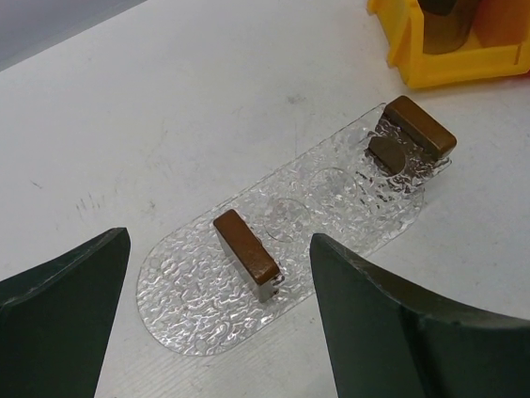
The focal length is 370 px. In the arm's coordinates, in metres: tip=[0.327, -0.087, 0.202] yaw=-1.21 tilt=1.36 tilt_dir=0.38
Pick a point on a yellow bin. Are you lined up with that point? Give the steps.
Yellow bin: at (498, 47)
Going straight down, the gripper lands at: (246, 316)
Gap right in the image ≈ 0.252 m
Gap up in the image ≈ 0.247 m
Image right, in the arm's axes = (cos(yaw), sin(yaw)) = (cos(-1.21), sin(-1.21)) = (0.353, -0.936)
Image up, in the arm's axes = (-sin(yaw), cos(yaw)) = (0.936, 0.353)
Move = gap right × image right + gap up × image up = 0.252 × (0.353, -0.936) + 0.247 × (0.936, 0.353) = (0.320, -0.149) m
Target = tip + move = (0.327, -0.087) + (0.320, -0.149) = (0.647, -0.236) m
Length of the move = √(0.320² + (-0.149)²) = 0.353 m
Lined up (within 0.02 m)? 0.353 ≥ 0.02, so no
